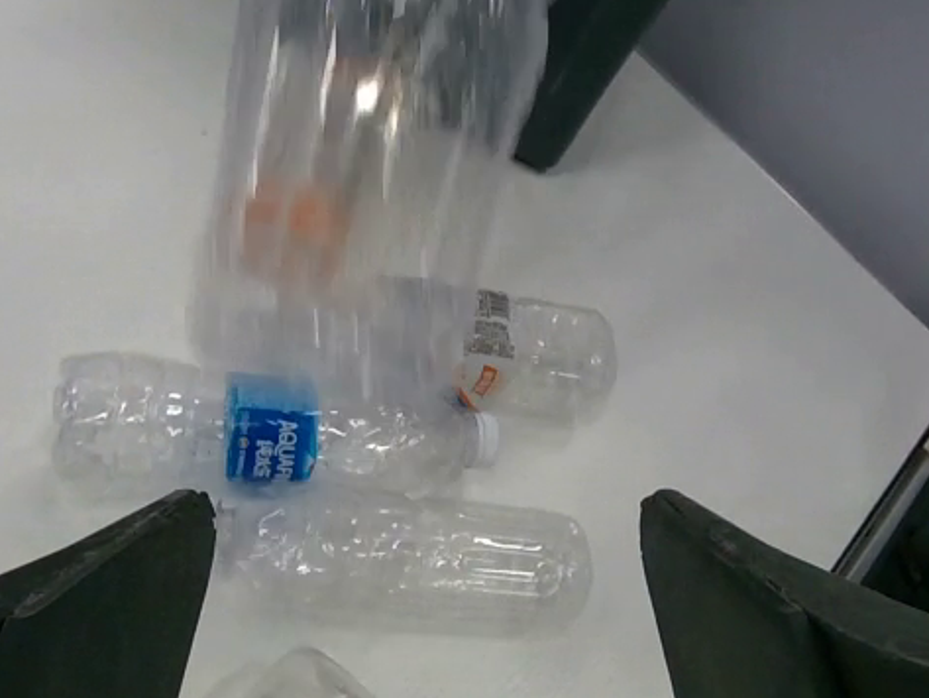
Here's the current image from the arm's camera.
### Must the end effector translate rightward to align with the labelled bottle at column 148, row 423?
nope

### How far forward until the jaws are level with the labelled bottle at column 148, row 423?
14.4 centimetres

